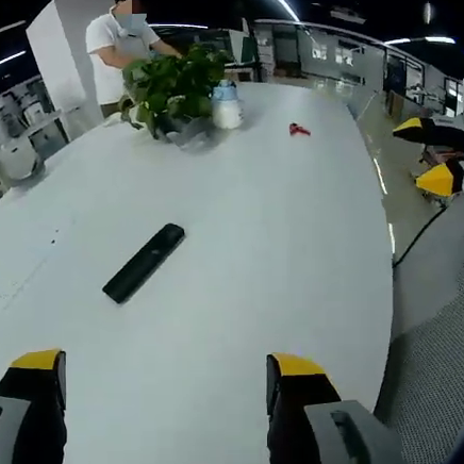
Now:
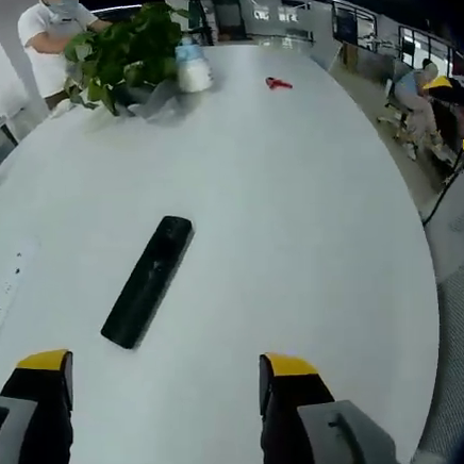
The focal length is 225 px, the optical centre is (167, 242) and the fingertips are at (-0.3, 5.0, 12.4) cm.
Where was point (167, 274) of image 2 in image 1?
[158, 260]
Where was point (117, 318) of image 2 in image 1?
[116, 283]
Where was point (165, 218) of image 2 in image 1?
[168, 224]
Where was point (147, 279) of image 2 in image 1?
[144, 261]
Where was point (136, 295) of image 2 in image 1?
[133, 270]
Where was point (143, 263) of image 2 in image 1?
[144, 250]
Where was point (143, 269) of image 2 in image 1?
[143, 254]
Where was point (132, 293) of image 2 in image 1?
[131, 268]
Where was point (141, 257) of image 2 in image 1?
[144, 246]
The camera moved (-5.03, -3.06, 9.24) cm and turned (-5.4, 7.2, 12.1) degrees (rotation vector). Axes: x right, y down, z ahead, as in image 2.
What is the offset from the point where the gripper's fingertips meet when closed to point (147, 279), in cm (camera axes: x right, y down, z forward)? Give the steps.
Match in image 1: (144, 261)
Lens distortion: small
Corrected for the turn = (144, 261) rotated by (5.4, -7.2, -12.1) degrees = (118, 248)
Parallax in y = 248 - 279 = -31 px
Pixels from centre = 248 - 242 = 6 px
Depth = (focal length * move down - pixels from centre * move ahead) / parallax = (225 * (-3.06) - 6 * 9.24) / (-31) = (-688.5 - 55.44) / (-31) = -743.94 / (-31) = 24.0 cm
Right of the camera = (x - centre x) * depth / focal length = (147 - 167) * 24.0 / 225 = -2.1 cm
Down from the camera = (y - centre y) * depth / focal length = (279 - 242) * 24.0 / 225 = 3.9 cm
From the fingertips = (right, down, depth) - fingertips = (-2.1, 3.9, 24.0) - (-0.3, 5.0, 12.4) = (-1.8, -1.1, 11.6) cm
Is that point where the fingertips would close? no
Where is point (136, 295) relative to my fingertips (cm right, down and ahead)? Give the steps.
Match in image 1: (133, 270)
Lens distortion: small
Corrected for the turn = (133, 270) rotated by (5.4, -7.2, -12.1) degrees = (109, 259)
Parallax in y = 259 - 295 = -36 px
Pixels from centre = 259 - 242 = 17 px
Depth = (focal length * move down - pixels from centre * move ahead) / parallax = (225 * (-3.06) - 17 * 9.24) / (-36) = (-688.5 - 157.08) / (-36) = -845.58 / (-36) = 23.5 cm
Right of the camera: about -3.3 cm
Down from the camera: about 5.7 cm
From the fingertips = (right, down, depth) - fingertips = (-3.3, 5.7, 23.5) - (-0.3, 5.0, 12.4) = (-3.0, 0.7, 11.1) cm
Is that point where the fingertips would close? no
